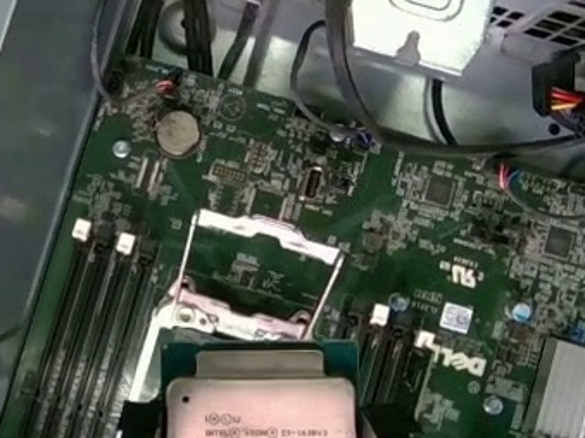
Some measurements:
Taking depth into account, the cpu cover at pixel (257, 264) and pixel (71, 142) are 10.1 centimetres apart.
Pixel (385, 354) has a depth from the camera of 31.4 centimetres.
As the crow flies, pixel (406, 92) to pixel (330, 264) is 9.2 centimetres.
The depth at the cpu cover at pixel (257, 264) is 31.6 centimetres.
Pixel (37, 88) and pixel (406, 92) differ in depth, and the closer of them is pixel (37, 88).
The straight-line distance between pixel (263, 428) and pixel (551, 118) is 24.7 centimetres.
